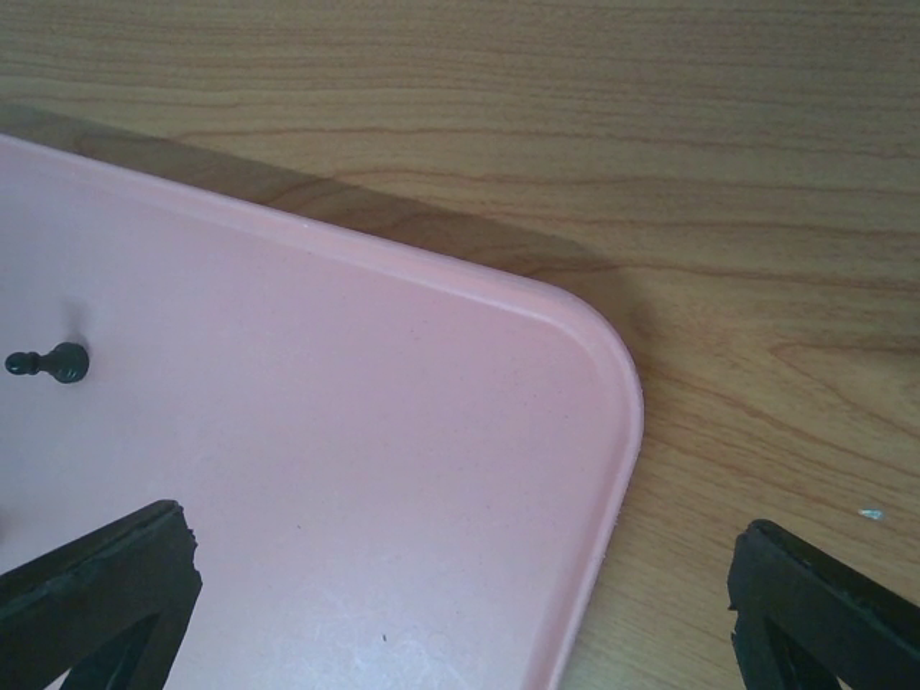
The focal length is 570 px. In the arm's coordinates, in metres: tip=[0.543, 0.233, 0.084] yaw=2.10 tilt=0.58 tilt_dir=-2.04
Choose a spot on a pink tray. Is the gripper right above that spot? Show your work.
Pink tray: at (391, 431)
Going straight down, the gripper lands at: (546, 471)
Offset right in the picture ≈ -0.048 m
Offset up in the picture ≈ 0.009 m
Picture right, in the arm's axes = (cos(yaw), sin(yaw)) = (cos(2.10), sin(2.10)) = (-0.505, 0.863)
Picture up, in the arm's axes = (-sin(yaw), cos(yaw)) = (-0.863, -0.505)
Move = offset right × picture right + offset up × picture up = -0.048 × (-0.505, 0.863) + 0.009 × (-0.863, -0.505) = (0.016, -0.046) m
Target = tip + move = (0.543, 0.233) + (0.016, -0.046) = (0.559, 0.187) m
Distance to move = √(0.016² + (-0.046)²) = 0.049 m
Lined up (within 0.02 m)? 0.049 ≥ 0.02, so no
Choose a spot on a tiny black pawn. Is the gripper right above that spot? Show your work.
Tiny black pawn: at (65, 362)
Going straight down, the gripper lands at: (546, 471)
Offset right in the picture ≈ -0.179 m
Offset up in the picture ≈ 0.029 m
Picture right, in the arm's axes = (cos(yaw), sin(yaw)) = (cos(2.10), sin(2.10)) = (-0.505, 0.863)
Picture up, in the arm's axes = (-sin(yaw), cos(yaw)) = (-0.863, -0.505)
Move = offset right × picture right + offset up × picture up = -0.179 × (-0.505, 0.863) + 0.029 × (-0.863, -0.505) = (0.065, -0.169) m
Target = tip + move = (0.543, 0.233) + (0.065, -0.169) = (0.608, 0.064) m
Distance to move = √(0.065² + (-0.169)²) = 0.181 m
Lined up (within 0.02 m)? 0.181 ≥ 0.02, so no
